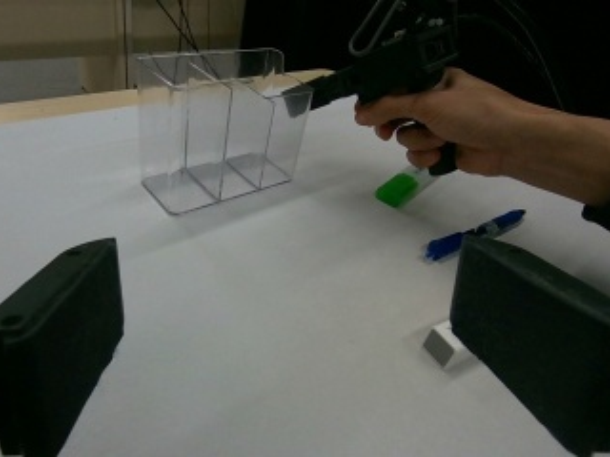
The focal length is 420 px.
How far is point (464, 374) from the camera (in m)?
0.24
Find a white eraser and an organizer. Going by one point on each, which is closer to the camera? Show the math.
White eraser: at (445, 347), depth ~ 23.3 cm
Organizer: at (223, 109), depth ~ 28.4 cm
Compare the depths: 23.3 < 28.4
Closer to the camera: white eraser
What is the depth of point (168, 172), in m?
0.30
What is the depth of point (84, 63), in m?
2.02
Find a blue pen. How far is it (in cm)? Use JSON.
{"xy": [441, 246], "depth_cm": 32.0}
